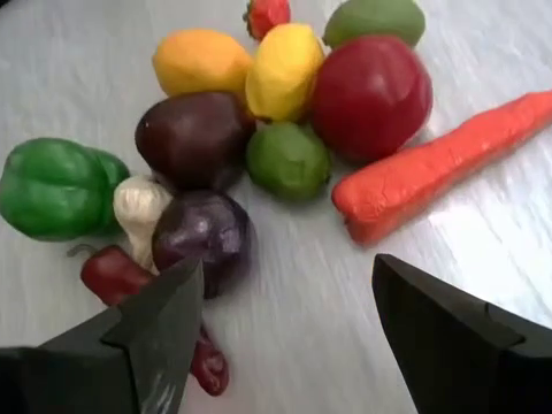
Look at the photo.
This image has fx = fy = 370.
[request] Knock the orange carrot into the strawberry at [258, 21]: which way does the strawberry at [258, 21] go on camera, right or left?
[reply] left
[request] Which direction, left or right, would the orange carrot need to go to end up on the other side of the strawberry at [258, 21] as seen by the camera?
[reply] left
